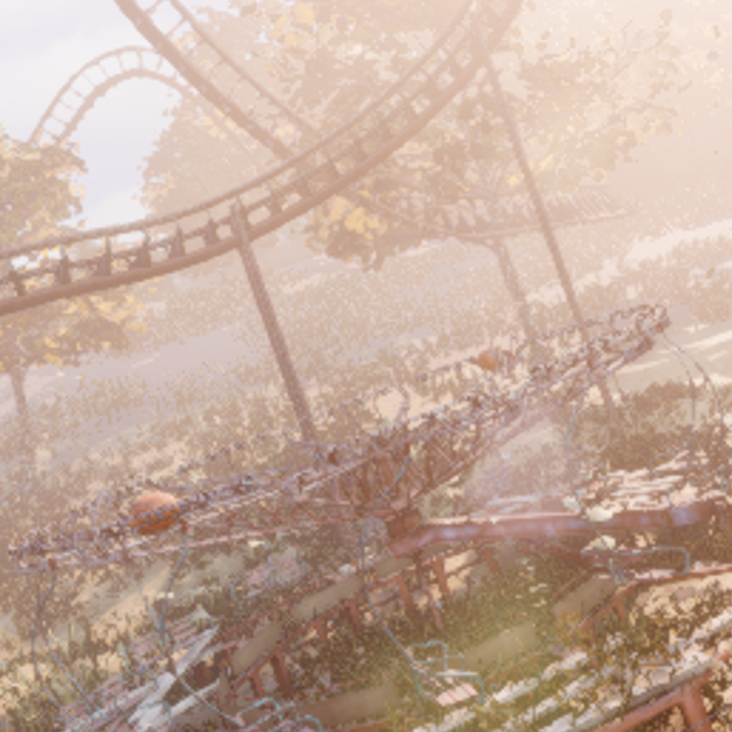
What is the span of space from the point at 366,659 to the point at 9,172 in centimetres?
3176

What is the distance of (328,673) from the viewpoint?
54.4ft

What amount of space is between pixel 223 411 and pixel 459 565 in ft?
99.1

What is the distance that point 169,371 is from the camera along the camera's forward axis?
5859 cm

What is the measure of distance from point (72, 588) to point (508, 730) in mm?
24676

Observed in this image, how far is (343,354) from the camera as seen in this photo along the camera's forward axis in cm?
5458

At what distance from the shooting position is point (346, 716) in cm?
1166

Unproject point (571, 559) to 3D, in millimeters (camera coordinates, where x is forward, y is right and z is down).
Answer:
(14837, 3451, 3117)

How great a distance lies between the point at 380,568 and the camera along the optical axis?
18.0 metres

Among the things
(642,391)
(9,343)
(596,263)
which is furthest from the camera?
(596,263)

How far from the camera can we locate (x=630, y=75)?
34.7m

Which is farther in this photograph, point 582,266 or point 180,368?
point 180,368

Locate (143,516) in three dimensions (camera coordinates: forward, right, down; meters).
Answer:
(10.36, -2.16, 1.51)

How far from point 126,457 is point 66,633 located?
17.8m

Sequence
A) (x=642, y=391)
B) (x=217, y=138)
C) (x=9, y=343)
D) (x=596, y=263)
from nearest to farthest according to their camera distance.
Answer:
1. (x=642, y=391)
2. (x=9, y=343)
3. (x=596, y=263)
4. (x=217, y=138)

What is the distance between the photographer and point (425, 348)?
1822 inches

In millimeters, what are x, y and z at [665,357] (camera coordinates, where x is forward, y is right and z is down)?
(34128, 11812, -376)

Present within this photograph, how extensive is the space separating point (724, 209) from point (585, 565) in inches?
2105

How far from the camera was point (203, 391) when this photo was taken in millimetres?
55021

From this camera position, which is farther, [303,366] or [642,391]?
[303,366]

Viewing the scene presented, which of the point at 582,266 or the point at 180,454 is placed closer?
the point at 180,454

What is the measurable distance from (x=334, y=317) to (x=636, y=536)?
164ft

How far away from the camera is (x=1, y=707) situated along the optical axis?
2431 centimetres
